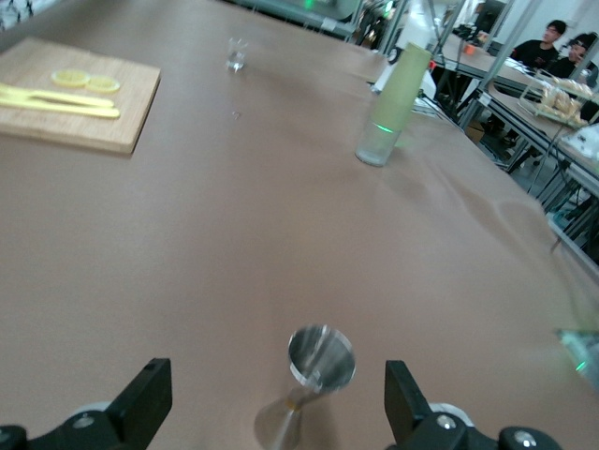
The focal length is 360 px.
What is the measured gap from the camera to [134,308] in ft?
1.156

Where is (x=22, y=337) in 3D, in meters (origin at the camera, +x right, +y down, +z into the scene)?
(-0.234, 0.091, 0.301)

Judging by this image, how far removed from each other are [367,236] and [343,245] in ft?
0.178

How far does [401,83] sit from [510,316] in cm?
43.6

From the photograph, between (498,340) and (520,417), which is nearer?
(520,417)

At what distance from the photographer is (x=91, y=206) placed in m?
0.436

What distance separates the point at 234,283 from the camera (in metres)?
0.414

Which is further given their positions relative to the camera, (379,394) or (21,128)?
(21,128)

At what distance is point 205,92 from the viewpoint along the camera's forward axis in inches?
31.14

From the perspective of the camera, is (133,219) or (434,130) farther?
(434,130)

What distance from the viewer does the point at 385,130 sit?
28.26 inches

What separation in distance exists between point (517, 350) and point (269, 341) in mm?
333

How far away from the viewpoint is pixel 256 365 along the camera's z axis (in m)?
0.346

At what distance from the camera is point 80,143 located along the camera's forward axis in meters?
0.513

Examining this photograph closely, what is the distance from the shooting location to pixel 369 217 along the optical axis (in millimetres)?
608

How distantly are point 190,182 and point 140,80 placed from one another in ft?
1.032

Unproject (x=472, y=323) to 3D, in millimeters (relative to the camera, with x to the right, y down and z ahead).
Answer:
(228, 127, 484)
